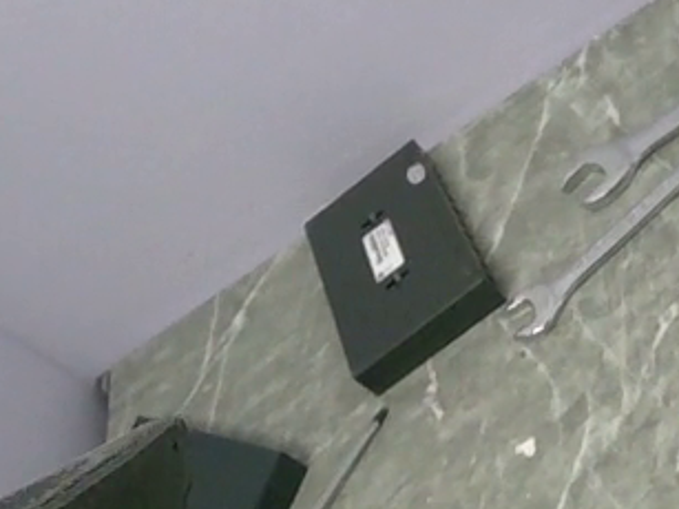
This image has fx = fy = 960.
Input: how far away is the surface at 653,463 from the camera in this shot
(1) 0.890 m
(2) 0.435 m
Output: 2
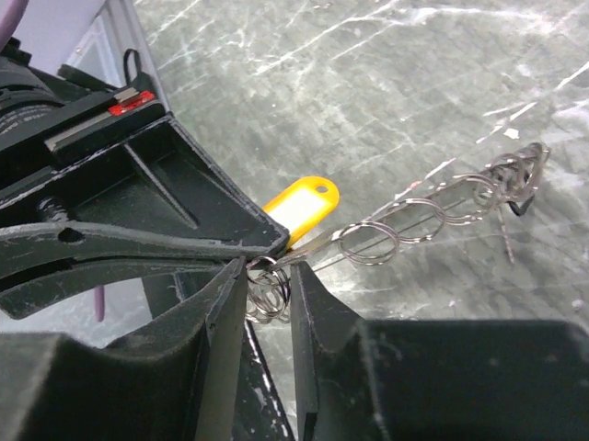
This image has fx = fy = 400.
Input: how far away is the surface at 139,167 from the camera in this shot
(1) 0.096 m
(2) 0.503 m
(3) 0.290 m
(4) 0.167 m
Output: 4
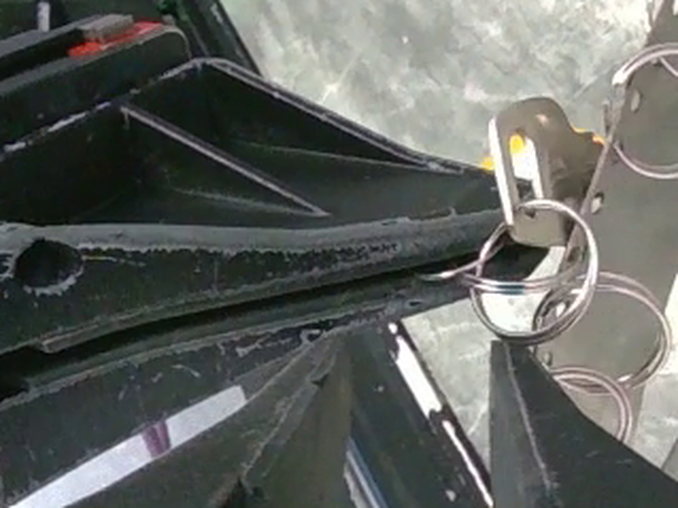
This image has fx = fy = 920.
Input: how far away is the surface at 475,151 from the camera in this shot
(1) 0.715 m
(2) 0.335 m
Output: 2
